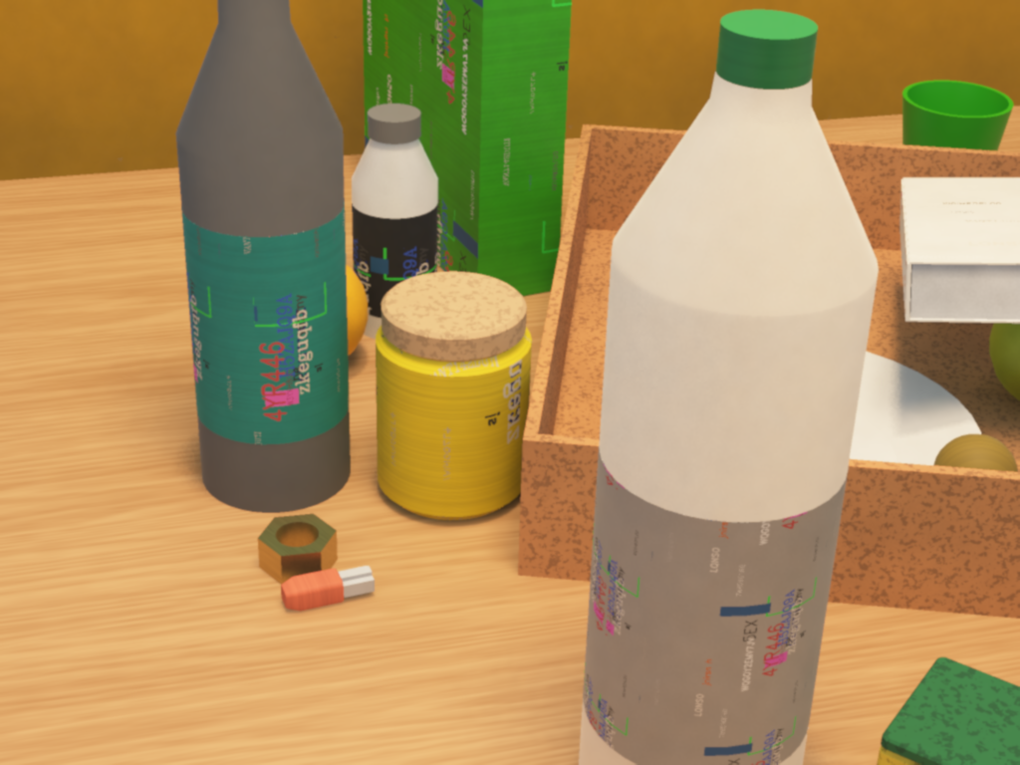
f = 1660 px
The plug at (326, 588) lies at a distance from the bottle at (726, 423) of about 278 mm.
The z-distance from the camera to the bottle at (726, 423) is 533 mm.
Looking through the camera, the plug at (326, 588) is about 751 mm away.
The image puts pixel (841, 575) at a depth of 762 mm.
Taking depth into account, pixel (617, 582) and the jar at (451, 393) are 211 mm apart.
